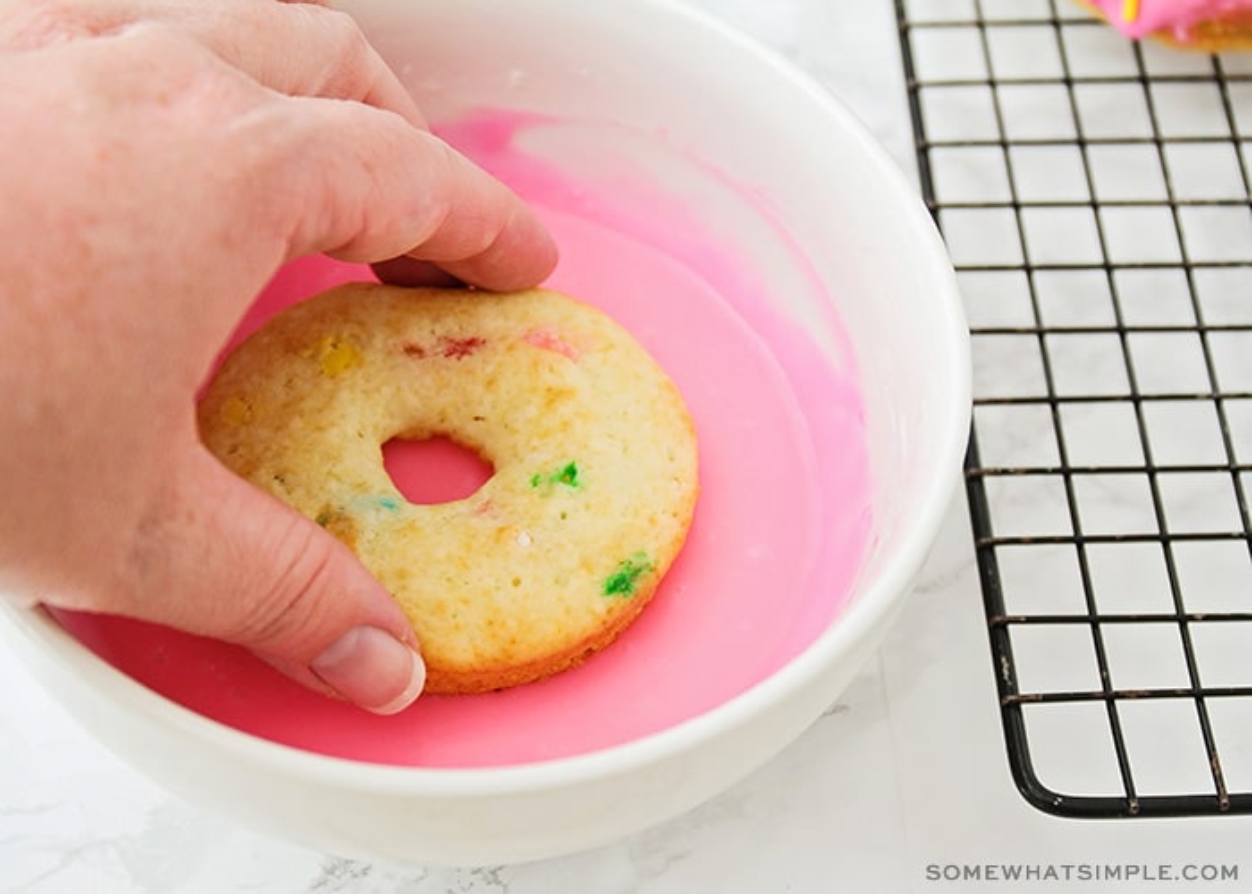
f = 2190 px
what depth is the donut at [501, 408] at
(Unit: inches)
Roughly 13.9 in.
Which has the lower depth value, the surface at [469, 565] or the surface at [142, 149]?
The surface at [142, 149].
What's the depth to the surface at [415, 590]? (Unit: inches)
Roughly 13.0 in.
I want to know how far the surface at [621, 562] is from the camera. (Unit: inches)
Roughly 13.3 in.
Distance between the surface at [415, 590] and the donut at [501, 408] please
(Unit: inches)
Roughly 1.5 in.
